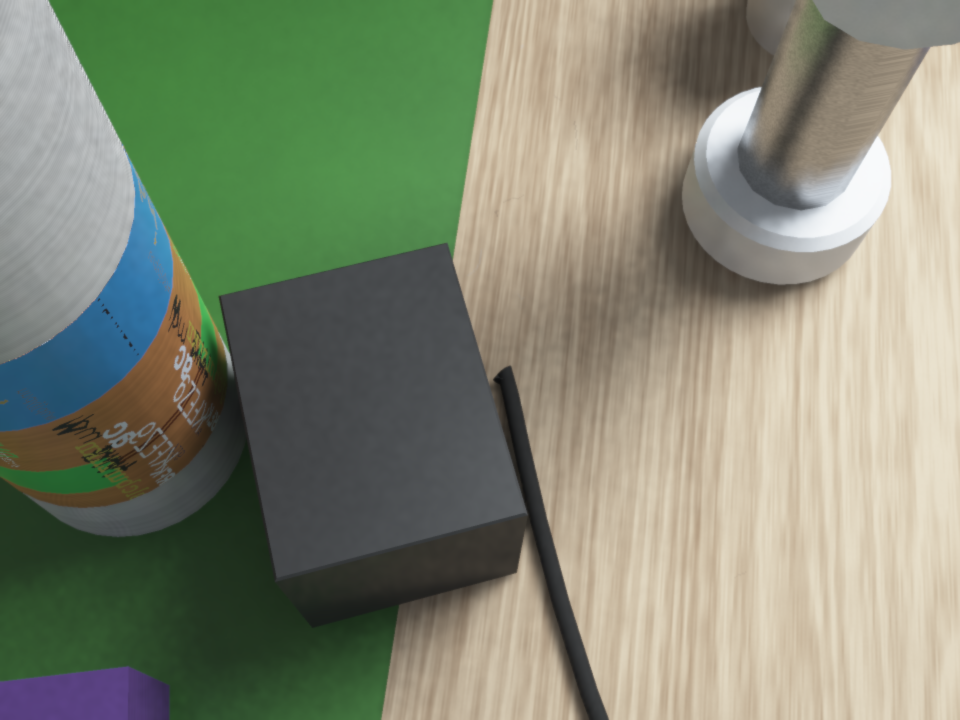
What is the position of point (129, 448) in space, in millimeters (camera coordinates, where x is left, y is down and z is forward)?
(107, 27, 332)

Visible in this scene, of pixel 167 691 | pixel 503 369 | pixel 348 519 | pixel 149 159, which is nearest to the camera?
pixel 348 519

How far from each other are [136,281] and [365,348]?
0.080 metres

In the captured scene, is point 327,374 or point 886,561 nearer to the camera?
point 327,374

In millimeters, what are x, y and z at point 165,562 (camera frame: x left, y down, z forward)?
(114, 74, 397)

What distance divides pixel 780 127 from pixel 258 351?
0.195 meters

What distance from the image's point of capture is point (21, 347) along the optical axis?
0.257 meters

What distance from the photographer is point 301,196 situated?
1.501 feet

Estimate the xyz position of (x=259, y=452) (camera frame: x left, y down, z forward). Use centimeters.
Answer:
(6.6, 2.8, 32.7)

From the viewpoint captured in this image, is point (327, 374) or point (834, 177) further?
point (834, 177)

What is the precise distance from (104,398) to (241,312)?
5.9 cm

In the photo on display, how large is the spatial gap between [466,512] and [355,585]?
0.050m

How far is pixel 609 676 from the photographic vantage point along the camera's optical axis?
0.382 m

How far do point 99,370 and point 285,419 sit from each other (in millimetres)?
62

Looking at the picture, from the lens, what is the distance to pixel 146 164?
1.519ft

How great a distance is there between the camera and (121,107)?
474 mm

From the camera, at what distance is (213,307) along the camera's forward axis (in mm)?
437

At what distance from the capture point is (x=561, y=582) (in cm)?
38.9

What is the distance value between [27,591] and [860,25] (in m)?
0.334

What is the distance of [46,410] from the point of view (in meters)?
0.288

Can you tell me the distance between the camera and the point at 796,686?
15.00 inches

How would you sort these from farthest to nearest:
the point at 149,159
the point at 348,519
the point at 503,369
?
the point at 149,159 > the point at 503,369 > the point at 348,519

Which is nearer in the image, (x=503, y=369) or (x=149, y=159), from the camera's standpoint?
(x=503, y=369)
